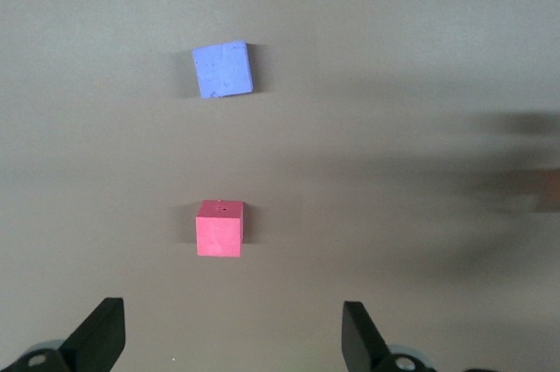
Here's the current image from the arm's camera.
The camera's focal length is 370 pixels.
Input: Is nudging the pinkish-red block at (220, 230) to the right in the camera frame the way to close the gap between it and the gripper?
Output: yes
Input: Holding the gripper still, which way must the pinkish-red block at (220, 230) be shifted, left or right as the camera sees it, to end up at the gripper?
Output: right
